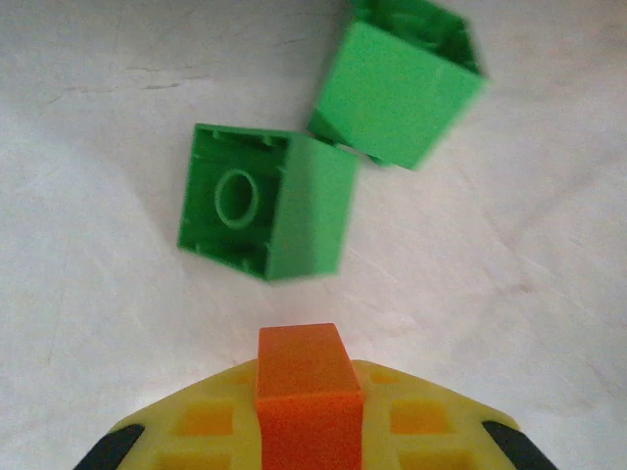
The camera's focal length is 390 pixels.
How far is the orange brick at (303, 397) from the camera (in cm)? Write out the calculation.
Real size ≈ 1.8 cm
Opposite edges: (256, 397), (362, 397)
Apparent size = 362 − 256 = 106 px
Depth = focal length × real size ÷ apparent size = 390 × 1.8 ÷ 106 = 6.6 cm
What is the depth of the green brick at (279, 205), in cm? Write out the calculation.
Real size ≈ 4.0 cm
Opposite edges: (186, 191), (347, 216)
Apparent size = √((347 − 186)² + (216 − 191)²) = 163 px
Depth = focal length × real size ÷ apparent size = 390 × 4.0 ÷ 163 = 9.6 cm
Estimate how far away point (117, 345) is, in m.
0.107
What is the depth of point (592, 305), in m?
0.132
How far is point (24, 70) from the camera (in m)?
0.094
